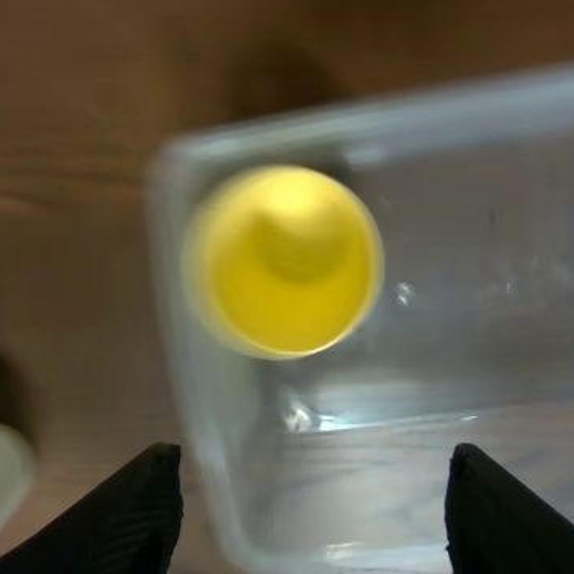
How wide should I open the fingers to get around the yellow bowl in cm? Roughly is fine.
approx. 8 cm
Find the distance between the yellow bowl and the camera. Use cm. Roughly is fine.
approx. 24 cm
